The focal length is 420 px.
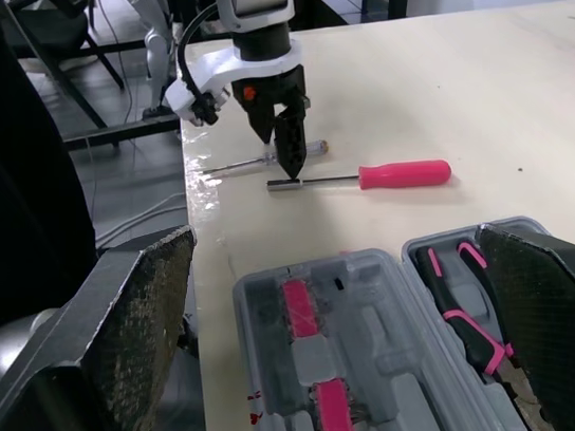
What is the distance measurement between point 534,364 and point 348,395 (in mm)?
177

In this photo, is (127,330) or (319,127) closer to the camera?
(127,330)

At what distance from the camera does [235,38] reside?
33.2cm

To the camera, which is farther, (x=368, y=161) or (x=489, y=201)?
(x=368, y=161)

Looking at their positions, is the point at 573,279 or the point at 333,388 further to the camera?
the point at 333,388

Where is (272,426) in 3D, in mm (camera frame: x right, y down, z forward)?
(-8, 116, 227)

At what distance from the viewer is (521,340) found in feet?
0.27

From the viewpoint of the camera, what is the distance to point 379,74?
0.55m

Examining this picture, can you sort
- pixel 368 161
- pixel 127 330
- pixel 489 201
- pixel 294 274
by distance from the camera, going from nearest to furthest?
pixel 127 330, pixel 294 274, pixel 489 201, pixel 368 161

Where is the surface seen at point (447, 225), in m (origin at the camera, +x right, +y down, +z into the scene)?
(0.135, 0.008, 0.343)

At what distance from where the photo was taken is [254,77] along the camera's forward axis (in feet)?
1.12

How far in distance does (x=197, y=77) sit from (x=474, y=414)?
1.045 ft

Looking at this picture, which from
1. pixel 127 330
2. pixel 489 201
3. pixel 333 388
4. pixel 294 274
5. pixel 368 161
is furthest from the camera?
pixel 368 161

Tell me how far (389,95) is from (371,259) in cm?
28.0

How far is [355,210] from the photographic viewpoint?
1.196 ft

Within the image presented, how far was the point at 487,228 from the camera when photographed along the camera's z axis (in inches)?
3.77

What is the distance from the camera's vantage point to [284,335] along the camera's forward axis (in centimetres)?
27.1

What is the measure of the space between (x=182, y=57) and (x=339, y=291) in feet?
0.74

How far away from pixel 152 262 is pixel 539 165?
0.42m

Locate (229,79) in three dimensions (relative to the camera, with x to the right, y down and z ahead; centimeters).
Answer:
(-4.7, -11.2, 34.3)

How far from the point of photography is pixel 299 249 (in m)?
0.34

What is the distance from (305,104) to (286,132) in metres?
0.03

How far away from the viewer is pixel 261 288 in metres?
0.30
